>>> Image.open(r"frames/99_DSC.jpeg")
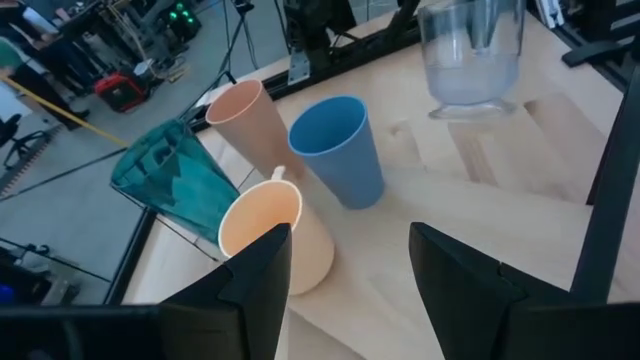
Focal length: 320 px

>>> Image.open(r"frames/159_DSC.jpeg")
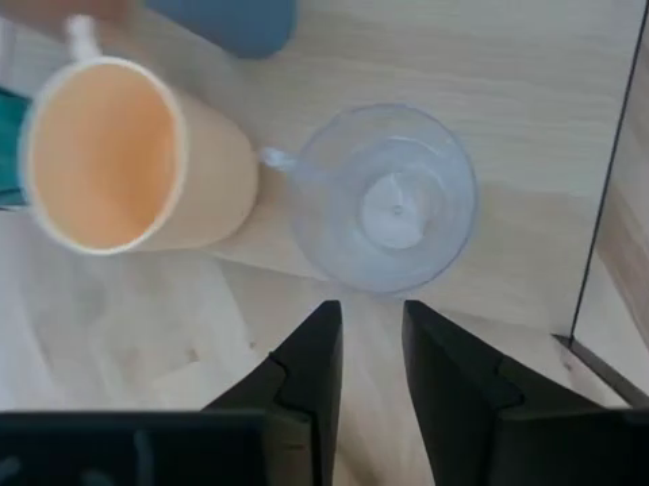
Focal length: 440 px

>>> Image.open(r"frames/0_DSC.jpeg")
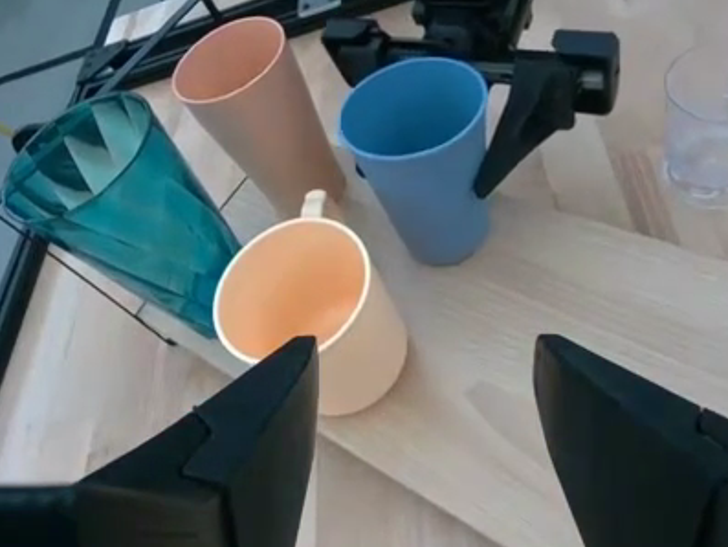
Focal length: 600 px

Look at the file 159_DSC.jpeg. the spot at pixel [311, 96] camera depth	255 millimetres
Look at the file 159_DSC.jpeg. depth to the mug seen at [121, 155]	236 millimetres
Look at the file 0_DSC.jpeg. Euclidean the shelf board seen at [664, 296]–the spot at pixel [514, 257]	88 millimetres
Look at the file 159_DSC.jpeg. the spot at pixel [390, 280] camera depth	242 millimetres
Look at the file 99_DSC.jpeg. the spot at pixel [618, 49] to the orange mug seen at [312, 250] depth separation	119 millimetres
